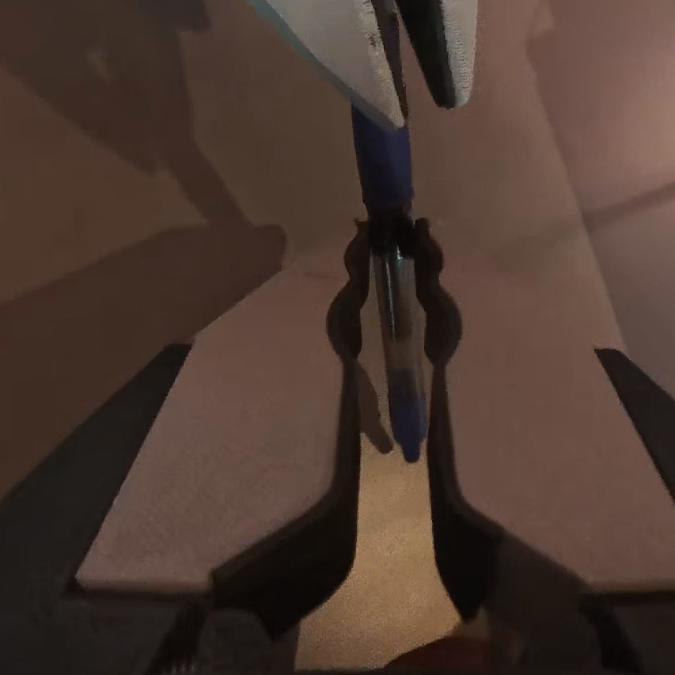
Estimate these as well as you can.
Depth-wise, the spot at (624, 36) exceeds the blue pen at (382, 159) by 0.129 m.
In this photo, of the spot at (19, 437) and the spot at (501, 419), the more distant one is the spot at (19, 437).
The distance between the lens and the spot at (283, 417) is 0.085 m.
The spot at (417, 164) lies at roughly 0.218 m from the camera.
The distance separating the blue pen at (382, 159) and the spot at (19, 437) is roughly 0.121 m.
